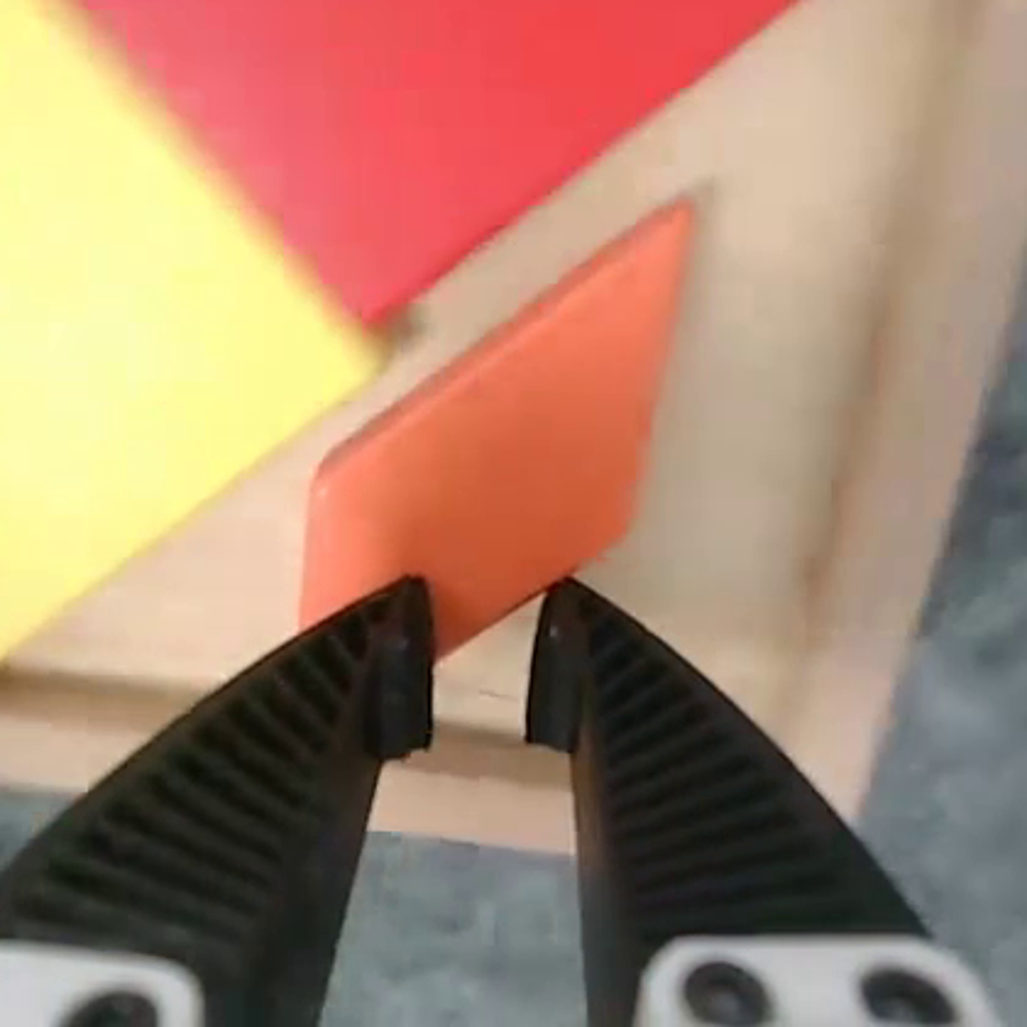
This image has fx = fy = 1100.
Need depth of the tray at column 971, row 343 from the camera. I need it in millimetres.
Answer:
Approx. 119 mm.
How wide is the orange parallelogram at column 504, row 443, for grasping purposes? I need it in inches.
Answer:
Approx. 1.1 in.
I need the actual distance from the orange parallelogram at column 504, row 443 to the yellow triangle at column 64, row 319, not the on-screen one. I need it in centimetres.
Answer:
Approx. 4.8 cm.
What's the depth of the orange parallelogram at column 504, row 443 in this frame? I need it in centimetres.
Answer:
Approx. 11.7 cm.
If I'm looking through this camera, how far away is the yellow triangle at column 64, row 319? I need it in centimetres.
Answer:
Approx. 11.5 cm.
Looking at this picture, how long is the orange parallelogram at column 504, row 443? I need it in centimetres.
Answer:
Approx. 5.4 cm.
